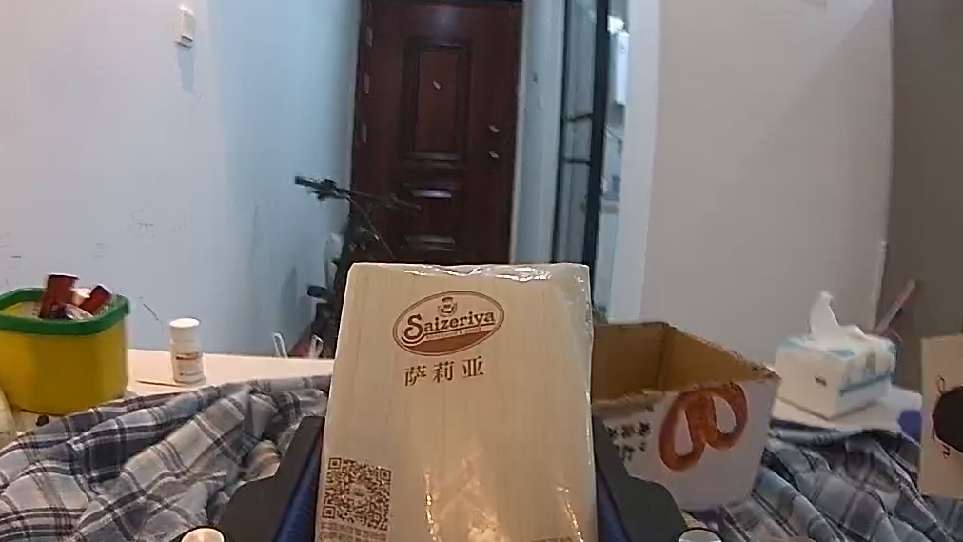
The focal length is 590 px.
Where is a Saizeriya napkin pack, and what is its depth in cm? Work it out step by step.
Location: (455, 434)
Endpoints: (323, 448), (593, 448)
Size in the image = 593 − 323 = 270 px
Real size ≈ 4.7 cm
Depth = focal length × real size / size in the image = 590 × 4.7 / 270 = 10.3 cm
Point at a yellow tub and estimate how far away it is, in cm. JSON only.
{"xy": [50, 358], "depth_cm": 38.8}
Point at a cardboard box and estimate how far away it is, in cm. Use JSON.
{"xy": [683, 407], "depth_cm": 31.9}
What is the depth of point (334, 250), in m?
3.40
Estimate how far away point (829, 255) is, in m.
1.64
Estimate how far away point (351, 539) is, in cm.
8.9
